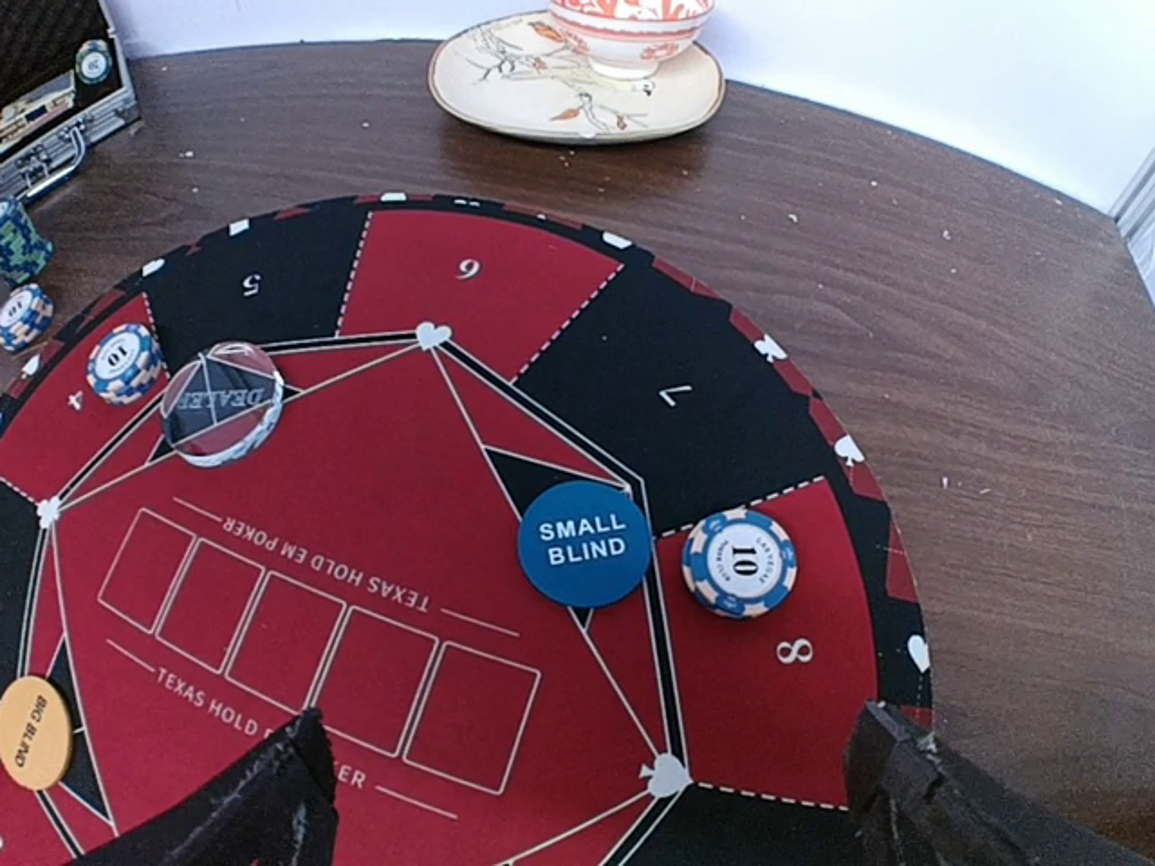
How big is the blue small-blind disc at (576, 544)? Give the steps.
True span ≈ 4.8 cm
Edge pixels: (518, 544), (650, 544)
Apparent span = 650 - 518 = 132 px
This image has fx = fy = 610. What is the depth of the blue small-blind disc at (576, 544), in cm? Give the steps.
Depth = focal length · true span / apparent span = 610 · 4.8 / 132 = 22.2 cm
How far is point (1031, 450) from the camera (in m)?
0.257
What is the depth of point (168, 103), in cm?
38.8
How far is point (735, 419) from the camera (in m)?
0.252
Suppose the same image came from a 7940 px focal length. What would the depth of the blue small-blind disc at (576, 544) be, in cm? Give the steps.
Depth = focal length · true span / apparent span = 7940 · 4.8 / 132 = 288.7 cm
